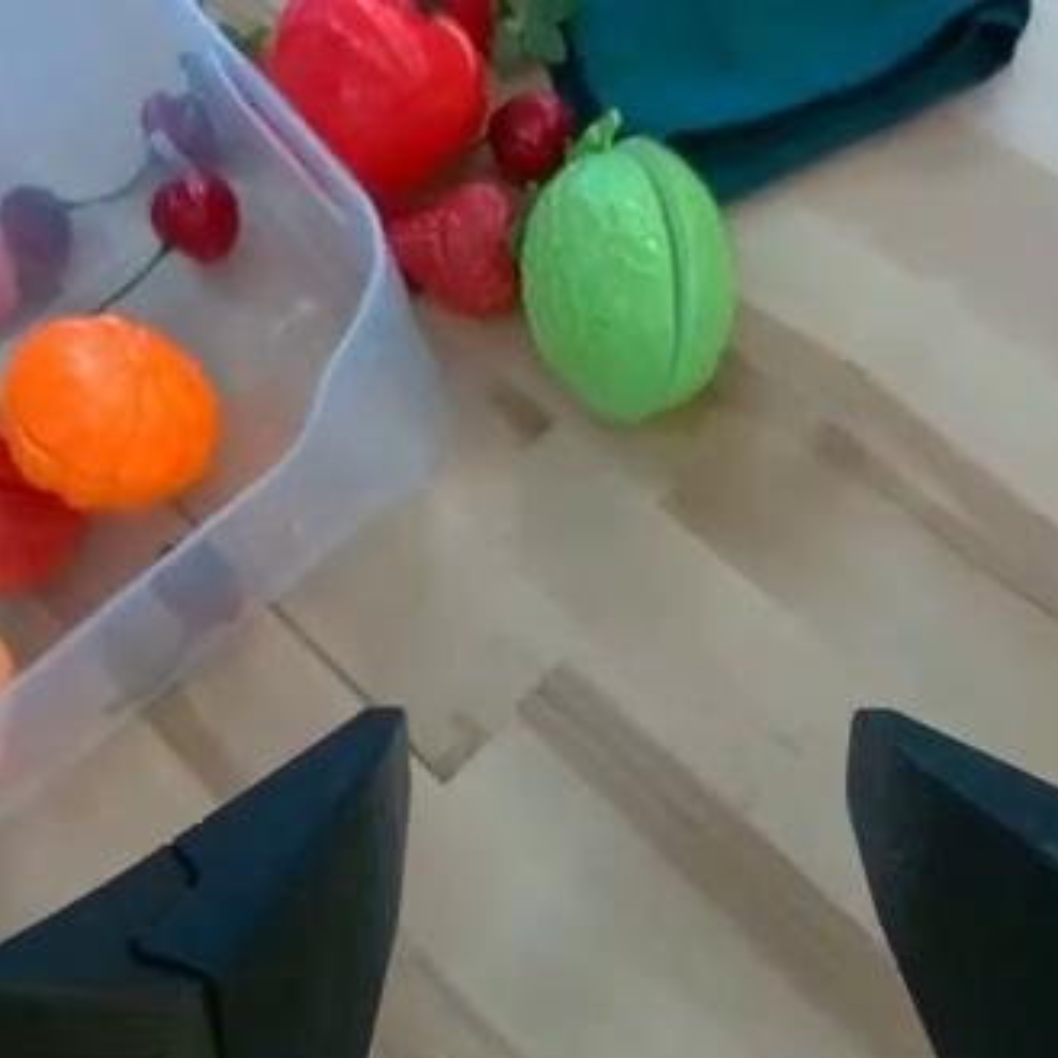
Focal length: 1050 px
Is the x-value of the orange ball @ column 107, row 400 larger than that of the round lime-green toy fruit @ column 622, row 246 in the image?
no
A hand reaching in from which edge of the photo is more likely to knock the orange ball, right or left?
left
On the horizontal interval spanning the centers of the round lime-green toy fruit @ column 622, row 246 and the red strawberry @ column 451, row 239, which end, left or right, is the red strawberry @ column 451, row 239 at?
left
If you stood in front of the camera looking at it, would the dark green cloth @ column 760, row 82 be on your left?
yes
